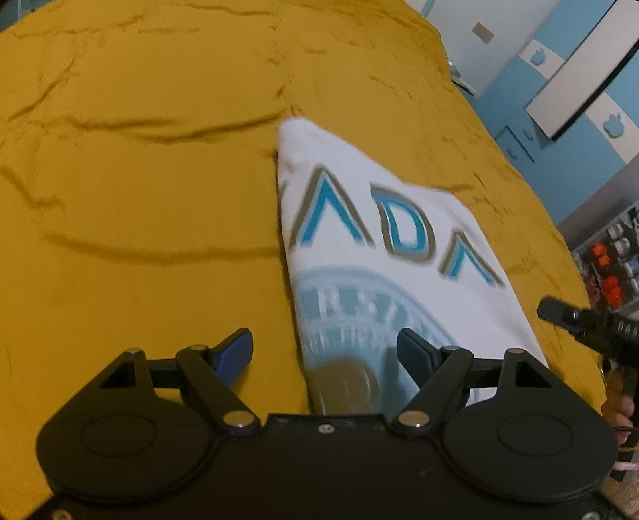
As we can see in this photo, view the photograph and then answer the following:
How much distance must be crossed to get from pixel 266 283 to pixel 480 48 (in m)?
2.143

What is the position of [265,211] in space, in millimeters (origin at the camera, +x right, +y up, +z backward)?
(-51, 40, -245)

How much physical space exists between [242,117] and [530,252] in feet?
1.726

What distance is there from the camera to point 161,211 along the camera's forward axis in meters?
0.204

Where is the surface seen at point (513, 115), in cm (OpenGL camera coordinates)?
(122.1, 92.9, -146.1)

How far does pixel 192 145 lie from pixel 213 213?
9.9cm

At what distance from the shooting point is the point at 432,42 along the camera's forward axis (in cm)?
112.8

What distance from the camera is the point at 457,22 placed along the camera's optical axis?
1258mm

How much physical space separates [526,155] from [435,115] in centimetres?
124.1

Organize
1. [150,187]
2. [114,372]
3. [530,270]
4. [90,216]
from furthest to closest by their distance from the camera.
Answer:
[530,270] > [150,187] > [90,216] > [114,372]

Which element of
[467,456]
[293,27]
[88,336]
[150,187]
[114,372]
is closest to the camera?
[467,456]

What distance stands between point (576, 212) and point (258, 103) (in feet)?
5.129

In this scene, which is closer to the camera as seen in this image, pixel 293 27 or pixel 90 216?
pixel 90 216

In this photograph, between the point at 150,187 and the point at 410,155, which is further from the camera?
the point at 410,155

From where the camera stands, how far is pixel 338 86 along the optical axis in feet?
1.633

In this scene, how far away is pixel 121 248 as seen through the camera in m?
0.171

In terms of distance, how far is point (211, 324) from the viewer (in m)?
0.170

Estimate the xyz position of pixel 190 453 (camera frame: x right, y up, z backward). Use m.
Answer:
(-0.027, -0.039, -0.045)

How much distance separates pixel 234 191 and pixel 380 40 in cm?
109.0

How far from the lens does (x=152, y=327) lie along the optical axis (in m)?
0.152

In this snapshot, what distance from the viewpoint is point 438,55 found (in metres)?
1.128

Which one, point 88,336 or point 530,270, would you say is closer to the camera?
point 88,336

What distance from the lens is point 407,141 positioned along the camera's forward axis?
47.4cm
